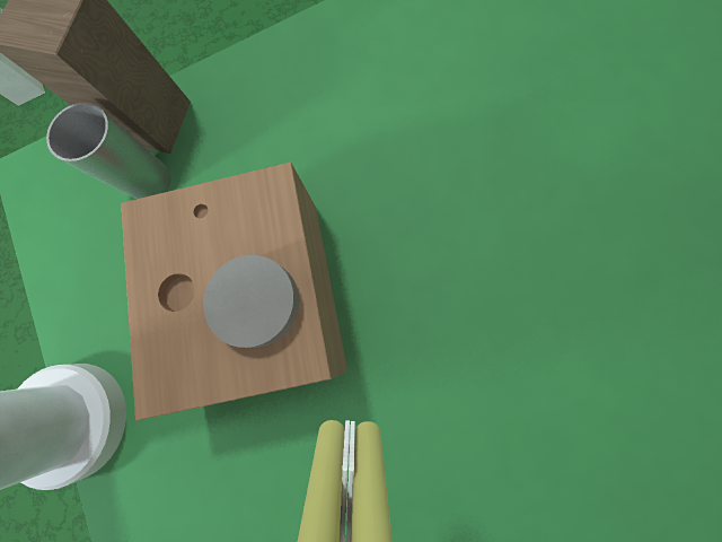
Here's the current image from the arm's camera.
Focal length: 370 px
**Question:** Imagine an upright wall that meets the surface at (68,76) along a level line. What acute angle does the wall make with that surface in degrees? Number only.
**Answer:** 0

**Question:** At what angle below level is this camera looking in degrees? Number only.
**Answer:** 77

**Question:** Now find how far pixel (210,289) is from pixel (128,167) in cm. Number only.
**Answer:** 14.7

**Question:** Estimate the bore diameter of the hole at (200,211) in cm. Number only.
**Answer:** 1.0

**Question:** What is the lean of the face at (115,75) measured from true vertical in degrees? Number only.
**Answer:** 0

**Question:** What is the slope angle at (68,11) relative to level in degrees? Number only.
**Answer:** 1

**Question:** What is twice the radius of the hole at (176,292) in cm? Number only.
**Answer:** 2.4

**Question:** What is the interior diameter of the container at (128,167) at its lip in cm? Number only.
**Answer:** 4.3

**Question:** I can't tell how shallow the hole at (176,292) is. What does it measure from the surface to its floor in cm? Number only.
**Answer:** 0.8

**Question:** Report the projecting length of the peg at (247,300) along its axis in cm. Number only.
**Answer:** 1.3

